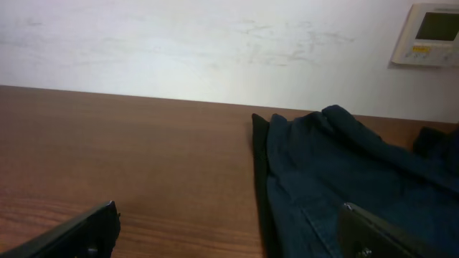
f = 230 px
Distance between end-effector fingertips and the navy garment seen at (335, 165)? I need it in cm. Roughly 34.7 centimetres.
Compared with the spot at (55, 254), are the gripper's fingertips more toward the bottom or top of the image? Top.
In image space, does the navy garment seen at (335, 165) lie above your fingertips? Yes.
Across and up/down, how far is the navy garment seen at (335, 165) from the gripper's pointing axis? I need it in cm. Right 17.9 centimetres and down 14.8 centimetres.
